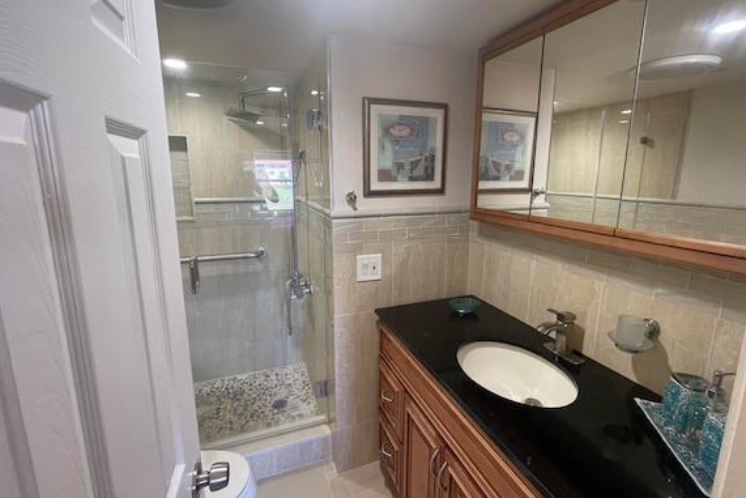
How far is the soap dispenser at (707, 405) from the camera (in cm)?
78.4
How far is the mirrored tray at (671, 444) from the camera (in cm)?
79.7
